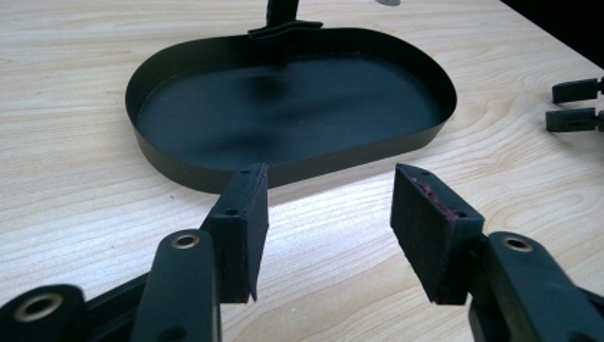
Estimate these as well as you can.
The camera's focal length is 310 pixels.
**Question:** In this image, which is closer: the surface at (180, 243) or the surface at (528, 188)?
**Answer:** surface at (180, 243)

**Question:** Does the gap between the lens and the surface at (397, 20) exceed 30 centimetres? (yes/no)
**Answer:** Yes.

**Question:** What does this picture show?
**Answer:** A dark, empty, oval tray sits on a pale wood-grain table, with black gripper jaws in the foreground.

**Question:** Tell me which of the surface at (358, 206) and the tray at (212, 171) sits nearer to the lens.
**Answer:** tray at (212, 171)

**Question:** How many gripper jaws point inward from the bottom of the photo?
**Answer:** Two jaws

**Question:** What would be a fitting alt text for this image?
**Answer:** Open gripper jaws in front of an empty dark tray on a light wooden surface.

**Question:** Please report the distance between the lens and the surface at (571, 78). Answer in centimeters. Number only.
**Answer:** 43.2

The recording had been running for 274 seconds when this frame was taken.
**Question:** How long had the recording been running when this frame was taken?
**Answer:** 274 seconds

